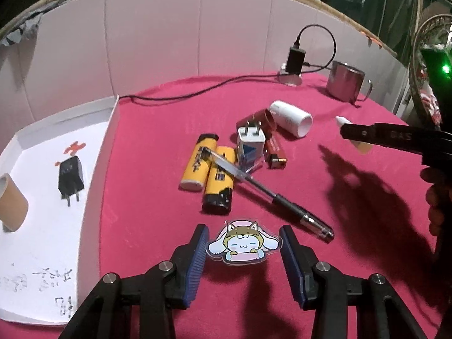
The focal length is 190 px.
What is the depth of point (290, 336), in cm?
9.8
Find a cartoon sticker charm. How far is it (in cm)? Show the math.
Pixel: (242, 245)
Edges: (243, 219), (243, 265)
Apparent size = 265 - 219 = 46 px
Actual size ~ 2.7 cm
Depth = focal length * actual size / apparent size = 190 * 2.7 / 46 = 11.2 cm
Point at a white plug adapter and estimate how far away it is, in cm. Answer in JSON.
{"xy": [251, 137], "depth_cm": 19.6}
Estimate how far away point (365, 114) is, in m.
0.370
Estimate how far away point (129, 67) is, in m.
0.284
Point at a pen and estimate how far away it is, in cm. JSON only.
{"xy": [290, 208], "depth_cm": 16.0}
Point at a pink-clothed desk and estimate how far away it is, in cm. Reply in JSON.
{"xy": [157, 173], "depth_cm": 18.6}
